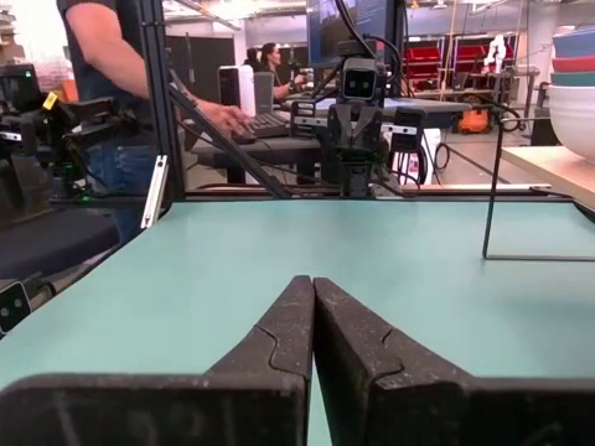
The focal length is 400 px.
| depth reading for the spot at pixel column 138, row 284 (inches) | 20.0 |
| sensor-to-spot at pixel column 265, row 415 distance (inches) | 1.4 |
| viewer distance to the spot at pixel column 591, row 135 (inches) | 14.8 |
| camera depth of the spot at pixel column 360, row 260 (inches) | 22.2 |
| the spot at pixel column 357, row 182 depth estimate (inches) | 30.9 |
